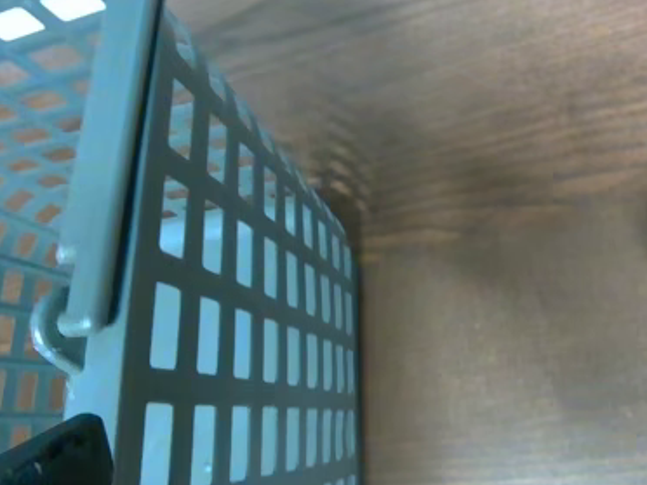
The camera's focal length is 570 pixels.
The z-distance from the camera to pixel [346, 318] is 13.9 inches.
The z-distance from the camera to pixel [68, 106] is 12.4 inches.
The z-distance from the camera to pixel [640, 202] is 13.5 inches.
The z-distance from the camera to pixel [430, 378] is 14.6 inches.
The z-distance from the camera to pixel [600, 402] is 12.7 inches.
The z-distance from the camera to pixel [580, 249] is 13.9 inches.
